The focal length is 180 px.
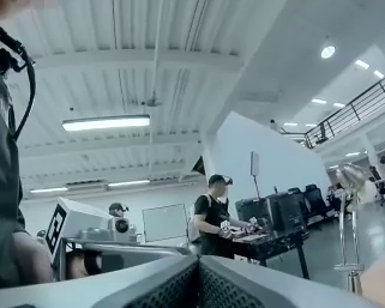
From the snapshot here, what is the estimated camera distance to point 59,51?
1.539 meters

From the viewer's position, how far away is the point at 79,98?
88.07 inches

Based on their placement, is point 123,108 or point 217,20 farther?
point 123,108

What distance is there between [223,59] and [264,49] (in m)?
0.492

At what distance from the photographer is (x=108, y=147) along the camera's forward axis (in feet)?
10.994

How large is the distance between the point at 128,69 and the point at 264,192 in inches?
130.15

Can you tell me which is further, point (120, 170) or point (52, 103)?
point (120, 170)

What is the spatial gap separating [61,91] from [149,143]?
175.4 centimetres

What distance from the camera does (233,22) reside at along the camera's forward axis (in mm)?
1649

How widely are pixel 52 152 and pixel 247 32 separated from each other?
12.284ft

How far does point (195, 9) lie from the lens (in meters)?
1.483

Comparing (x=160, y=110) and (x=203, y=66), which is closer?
(x=203, y=66)

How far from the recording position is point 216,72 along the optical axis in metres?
2.325

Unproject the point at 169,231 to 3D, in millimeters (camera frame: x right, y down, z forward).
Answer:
(-662, 2185, 4794)

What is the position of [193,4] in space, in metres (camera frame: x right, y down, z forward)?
(-0.006, -1.385, 1.436)

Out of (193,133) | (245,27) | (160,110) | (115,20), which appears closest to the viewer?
(115,20)

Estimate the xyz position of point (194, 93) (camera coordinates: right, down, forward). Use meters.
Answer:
(0.030, -0.912, 2.652)

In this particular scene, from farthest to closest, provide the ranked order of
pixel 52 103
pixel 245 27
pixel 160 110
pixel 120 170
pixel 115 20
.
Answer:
pixel 120 170 > pixel 160 110 > pixel 52 103 > pixel 245 27 > pixel 115 20

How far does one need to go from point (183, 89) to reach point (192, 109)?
1.777 feet

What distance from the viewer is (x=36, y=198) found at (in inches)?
160.39

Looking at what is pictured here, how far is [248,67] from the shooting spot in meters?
1.985

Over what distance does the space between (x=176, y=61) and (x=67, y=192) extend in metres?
4.529

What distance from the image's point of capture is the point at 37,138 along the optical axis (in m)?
2.744
